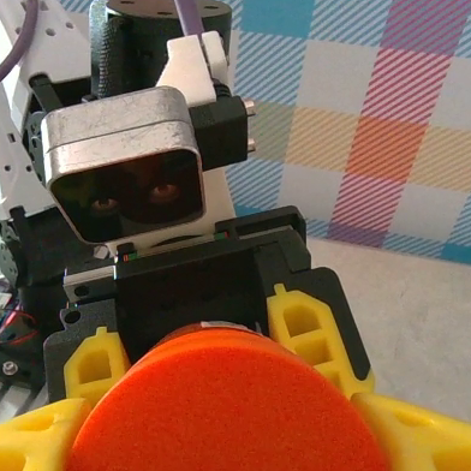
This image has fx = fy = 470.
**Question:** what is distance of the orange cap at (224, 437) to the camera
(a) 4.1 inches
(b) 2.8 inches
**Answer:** (b) 2.8 inches

